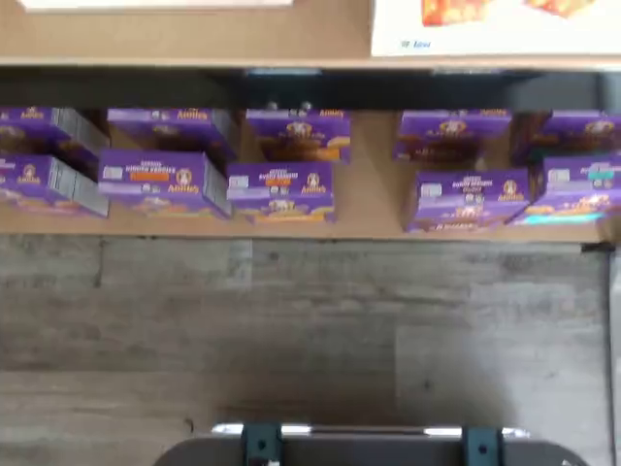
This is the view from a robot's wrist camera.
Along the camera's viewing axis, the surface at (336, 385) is 38.8 in out.
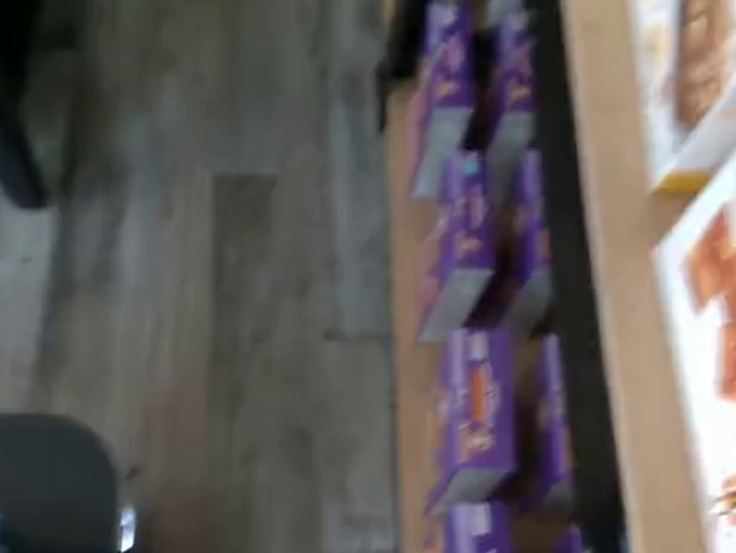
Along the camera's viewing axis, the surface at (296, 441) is 43.6 in out.
